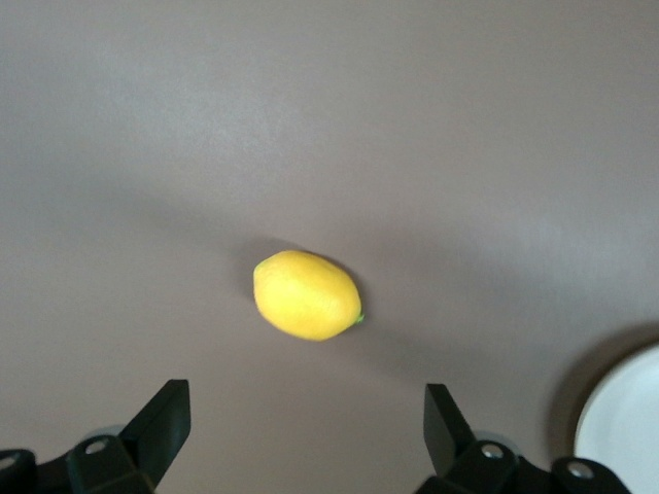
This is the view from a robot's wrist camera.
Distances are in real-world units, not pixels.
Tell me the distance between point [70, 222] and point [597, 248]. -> 45.0 centimetres
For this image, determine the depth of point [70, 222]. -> 34.0 centimetres
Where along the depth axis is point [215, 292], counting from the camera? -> 34.8 centimetres
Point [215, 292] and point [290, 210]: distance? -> 9.8 centimetres
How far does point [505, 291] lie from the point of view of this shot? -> 34.2 centimetres
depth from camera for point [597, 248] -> 33.4 centimetres
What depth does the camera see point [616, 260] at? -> 33.5 centimetres
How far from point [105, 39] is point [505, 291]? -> 38.8 centimetres
